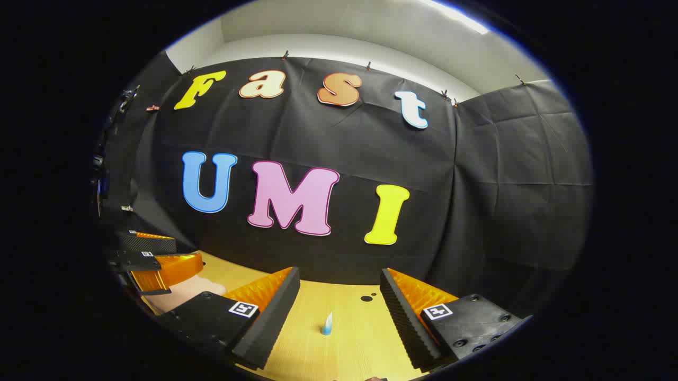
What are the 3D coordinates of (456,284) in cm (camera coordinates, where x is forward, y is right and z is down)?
(59.3, 58.9, 51.6)

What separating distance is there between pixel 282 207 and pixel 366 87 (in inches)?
29.33

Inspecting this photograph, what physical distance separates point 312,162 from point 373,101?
43.7cm

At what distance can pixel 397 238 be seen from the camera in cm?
71.9

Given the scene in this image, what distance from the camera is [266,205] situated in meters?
0.62

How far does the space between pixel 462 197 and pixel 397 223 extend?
0.39 meters

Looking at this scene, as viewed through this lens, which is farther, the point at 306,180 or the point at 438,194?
the point at 438,194

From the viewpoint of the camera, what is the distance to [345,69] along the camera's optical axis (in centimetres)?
64.2

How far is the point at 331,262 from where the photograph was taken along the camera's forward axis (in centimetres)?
70.1

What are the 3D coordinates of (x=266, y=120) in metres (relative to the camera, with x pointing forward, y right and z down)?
(0.599, -0.314, -0.358)

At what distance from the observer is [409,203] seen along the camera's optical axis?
2.330ft

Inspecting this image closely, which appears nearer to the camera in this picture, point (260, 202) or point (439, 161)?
point (260, 202)

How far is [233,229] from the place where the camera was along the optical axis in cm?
62.4

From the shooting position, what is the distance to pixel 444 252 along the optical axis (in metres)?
0.72

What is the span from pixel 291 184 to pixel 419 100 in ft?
2.71

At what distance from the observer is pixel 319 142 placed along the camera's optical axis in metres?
0.64

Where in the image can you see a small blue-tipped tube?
(328, 324)
